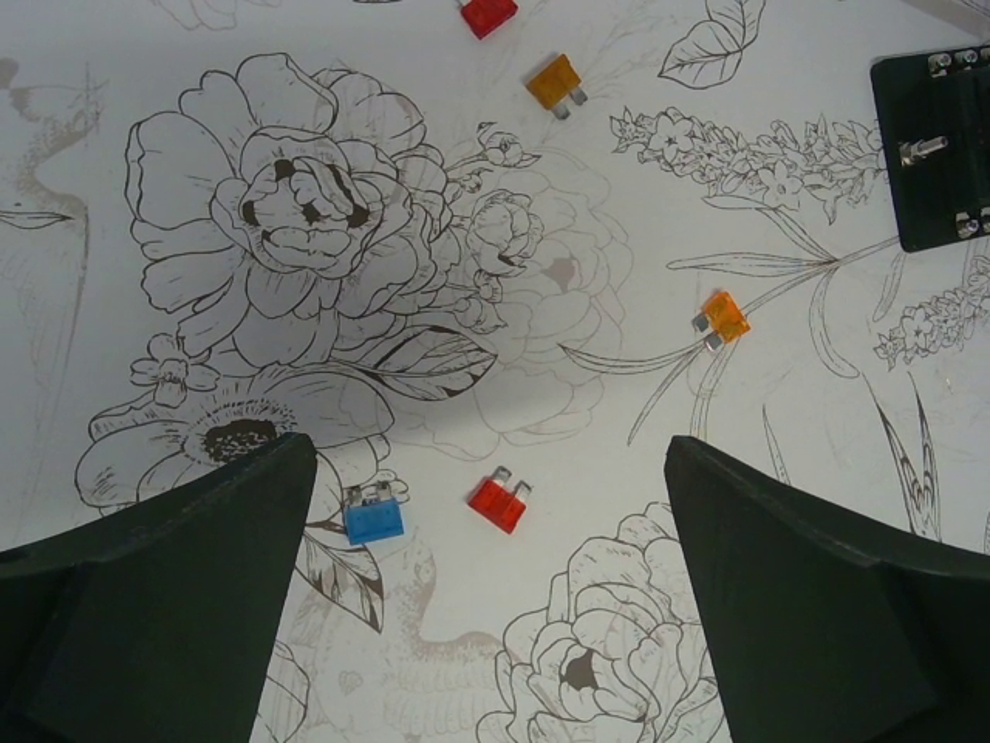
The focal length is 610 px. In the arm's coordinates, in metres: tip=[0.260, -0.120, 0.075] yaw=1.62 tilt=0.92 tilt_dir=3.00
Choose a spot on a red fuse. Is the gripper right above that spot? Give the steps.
Red fuse: at (492, 502)
Going straight down, the gripper lands at: (429, 426)
Gap right in the picture ≈ 0.024 m
Gap up in the picture ≈ -0.028 m
Picture right, in the arm's axes = (cos(yaw), sin(yaw)) = (cos(1.62), sin(1.62)) = (-0.049, 0.999)
Picture up, in the arm's axes = (-sin(yaw), cos(yaw)) = (-0.999, -0.049)
Move = gap right · picture right + gap up · picture up = 0.024 · (-0.049, 0.999) + (-0.028) · (-0.999, -0.049) = (0.027, 0.025) m
Goal = tip + move = (0.260, -0.120) + (0.027, 0.025) = (0.287, -0.095) m
Distance to move = √(0.027² + 0.025²) = 0.037 m
Lined up (within 0.02 m)? 0.037 ≥ 0.02, so no
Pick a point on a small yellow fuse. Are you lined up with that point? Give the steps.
Small yellow fuse: at (559, 84)
Going straight down, the gripper lands at: (429, 426)
Gap right in the picture ≈ 0.048 m
Gap up in the picture ≈ 0.129 m
Picture right, in the arm's axes = (cos(yaw), sin(yaw)) = (cos(1.62), sin(1.62)) = (-0.049, 0.999)
Picture up, in the arm's axes = (-sin(yaw), cos(yaw)) = (-0.999, -0.049)
Move = gap right · picture right + gap up · picture up = 0.048 · (-0.049, 0.999) + 0.129 · (-0.999, -0.049) = (-0.131, 0.042) m
Goal = tip + move = (0.260, -0.120) + (-0.131, 0.042) = (0.129, -0.078) m
Distance to move = √((-0.131)² + 0.042²) = 0.138 m
Lined up (within 0.02 m)? 0.138 ≥ 0.02, so no
